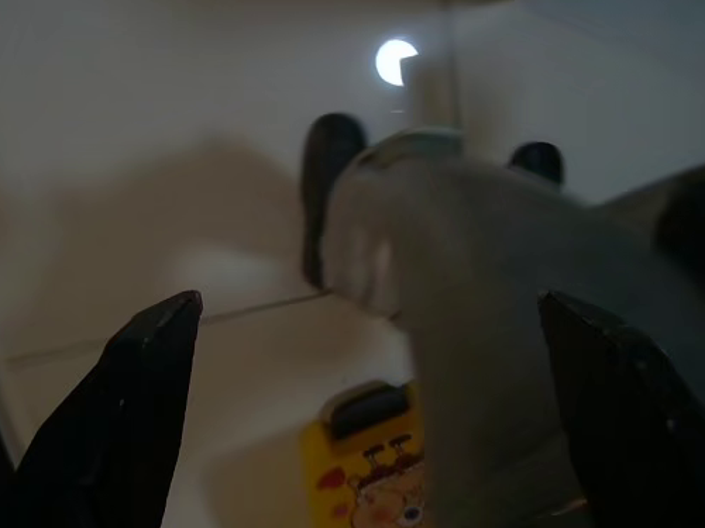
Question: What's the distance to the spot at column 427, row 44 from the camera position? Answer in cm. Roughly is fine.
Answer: roughly 57 cm

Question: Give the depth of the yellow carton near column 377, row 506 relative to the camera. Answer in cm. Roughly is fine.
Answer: roughly 50 cm

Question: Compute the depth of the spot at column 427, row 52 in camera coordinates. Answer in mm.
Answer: roughly 576 mm

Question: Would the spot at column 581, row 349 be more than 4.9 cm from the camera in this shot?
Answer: yes

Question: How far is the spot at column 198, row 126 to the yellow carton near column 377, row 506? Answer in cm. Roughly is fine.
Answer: roughly 39 cm

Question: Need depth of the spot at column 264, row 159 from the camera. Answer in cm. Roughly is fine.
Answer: roughly 56 cm

